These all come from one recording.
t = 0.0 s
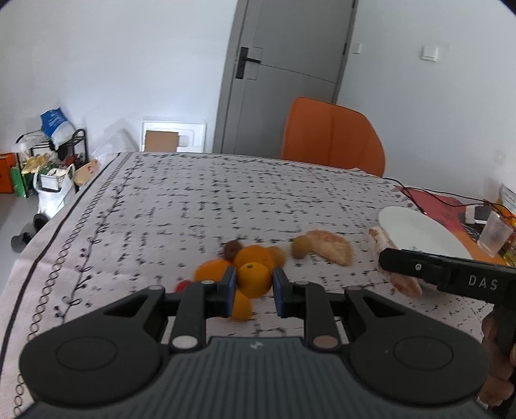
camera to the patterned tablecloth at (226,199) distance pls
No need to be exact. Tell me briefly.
Around 36 cm.
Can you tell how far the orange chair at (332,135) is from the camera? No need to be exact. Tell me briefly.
Around 85 cm.
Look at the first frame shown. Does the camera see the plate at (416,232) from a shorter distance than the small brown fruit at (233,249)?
No.
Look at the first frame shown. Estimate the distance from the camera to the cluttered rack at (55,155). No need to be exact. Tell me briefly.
I'd say 125 cm.
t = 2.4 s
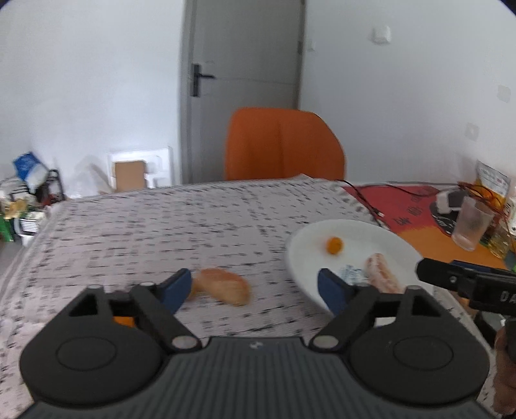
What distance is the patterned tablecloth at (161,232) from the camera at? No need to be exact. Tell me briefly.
It's 36 cm away.
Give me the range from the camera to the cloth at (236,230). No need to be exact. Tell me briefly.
Estimated at 38 cm.
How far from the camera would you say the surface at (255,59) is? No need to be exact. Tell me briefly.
Maybe 144 cm.
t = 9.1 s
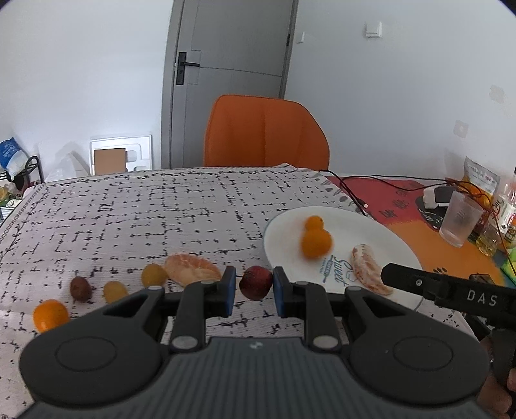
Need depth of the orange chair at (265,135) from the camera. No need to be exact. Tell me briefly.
Roughly 82 cm from the viewpoint.
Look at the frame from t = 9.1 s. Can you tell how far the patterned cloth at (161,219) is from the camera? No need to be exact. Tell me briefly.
Depth: 32 cm.
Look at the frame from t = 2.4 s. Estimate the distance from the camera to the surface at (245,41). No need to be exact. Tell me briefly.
Roughly 135 cm from the viewpoint.
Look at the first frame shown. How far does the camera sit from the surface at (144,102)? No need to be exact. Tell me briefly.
Approximately 142 cm.
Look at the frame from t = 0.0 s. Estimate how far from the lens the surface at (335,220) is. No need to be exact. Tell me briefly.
Maybe 37 cm.
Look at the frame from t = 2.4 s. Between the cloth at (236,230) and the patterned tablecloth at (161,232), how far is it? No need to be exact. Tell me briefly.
My estimate is 12 cm.
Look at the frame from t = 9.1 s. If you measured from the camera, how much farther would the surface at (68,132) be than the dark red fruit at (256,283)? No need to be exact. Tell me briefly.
110 cm more distance.
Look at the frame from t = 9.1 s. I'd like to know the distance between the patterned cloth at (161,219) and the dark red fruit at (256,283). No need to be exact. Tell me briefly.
Best guess: 24 cm.
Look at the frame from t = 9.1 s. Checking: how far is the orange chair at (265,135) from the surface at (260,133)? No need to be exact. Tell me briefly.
It's about 2 cm.
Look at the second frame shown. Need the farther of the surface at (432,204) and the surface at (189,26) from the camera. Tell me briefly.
That's the surface at (189,26).
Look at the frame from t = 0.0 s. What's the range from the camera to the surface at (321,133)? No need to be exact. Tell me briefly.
The surface at (321,133) sits about 82 cm away.
